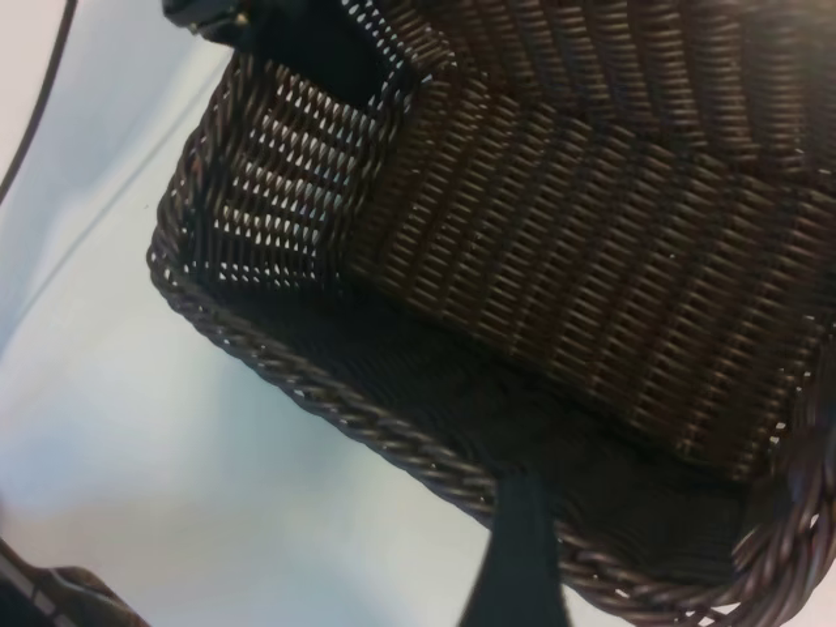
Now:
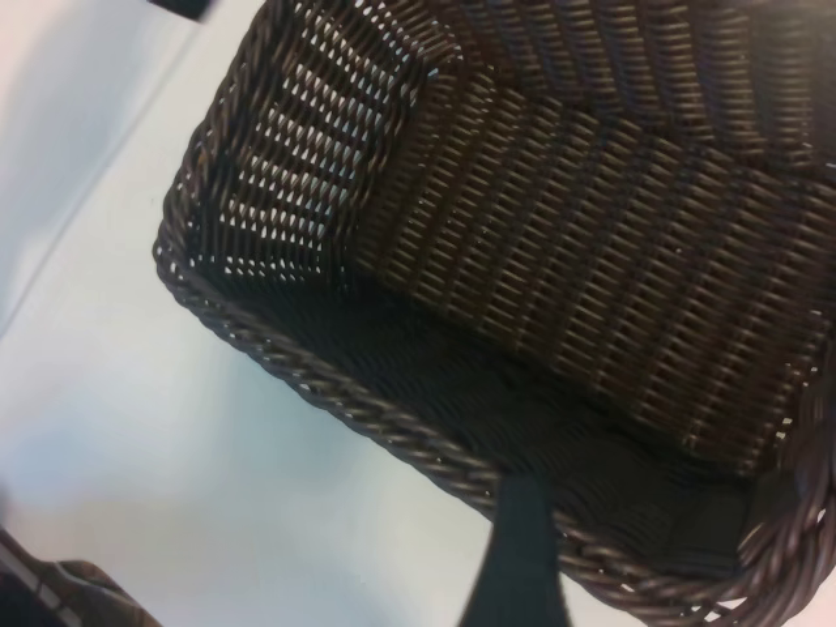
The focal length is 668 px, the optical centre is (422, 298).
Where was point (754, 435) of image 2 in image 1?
[748, 440]
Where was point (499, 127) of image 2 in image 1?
[493, 133]
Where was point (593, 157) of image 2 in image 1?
[587, 163]
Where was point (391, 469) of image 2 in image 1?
[386, 475]
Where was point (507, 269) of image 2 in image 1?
[502, 275]
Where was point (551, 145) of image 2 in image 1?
[546, 151]
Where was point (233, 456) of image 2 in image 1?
[228, 462]
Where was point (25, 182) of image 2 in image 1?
[20, 187]
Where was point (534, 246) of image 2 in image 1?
[529, 251]
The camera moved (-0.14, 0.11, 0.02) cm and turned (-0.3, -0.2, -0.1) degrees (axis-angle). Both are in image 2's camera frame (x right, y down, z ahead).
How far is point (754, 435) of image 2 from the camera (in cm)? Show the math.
Same point in image 1: (748, 440)
Lens distortion: small
With the camera's turn undone = (748, 440) rotated by (0.3, 0.2, 0.1) degrees = (750, 437)
Disparity in x = 750 - 754 = -4 px, too small to triangulate
Estimated depth: about 26.6 cm
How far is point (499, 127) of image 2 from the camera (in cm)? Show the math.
Same point in image 1: (493, 133)
Lens distortion: small
With the camera's turn undone = (493, 133) rotated by (0.3, 0.2, 0.1) degrees = (496, 129)
Disparity in x = 496 - 499 = -3 px, too small to triangulate
Estimated depth: about 33.1 cm
